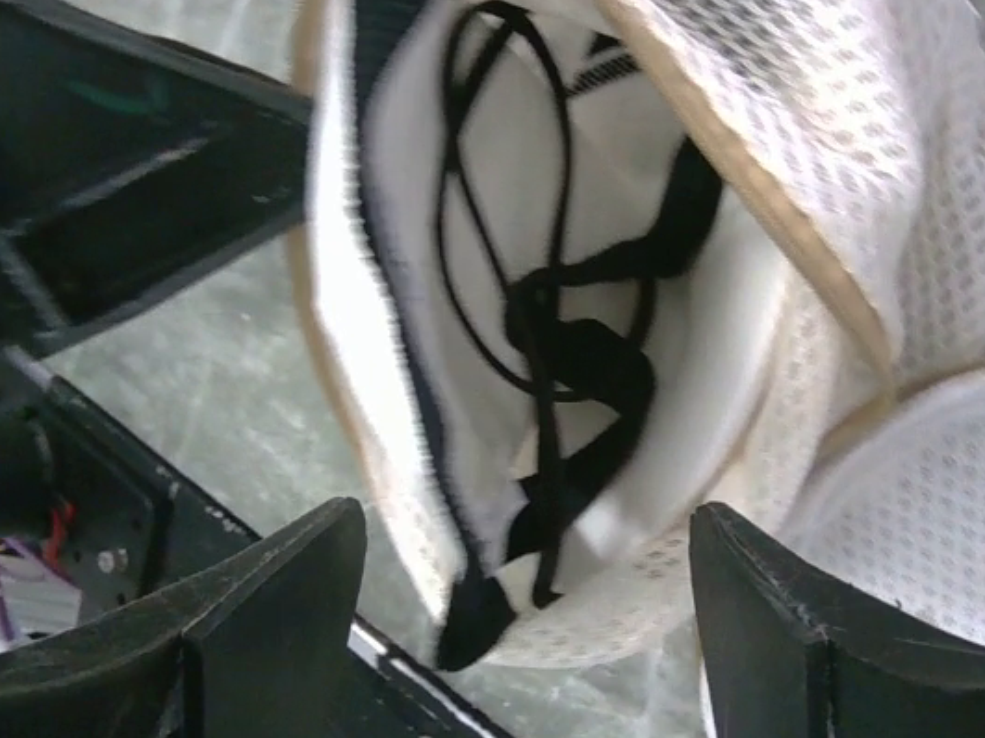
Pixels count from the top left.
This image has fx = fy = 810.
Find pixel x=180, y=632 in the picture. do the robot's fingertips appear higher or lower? higher
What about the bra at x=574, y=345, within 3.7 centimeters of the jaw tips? no
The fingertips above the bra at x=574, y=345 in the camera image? no
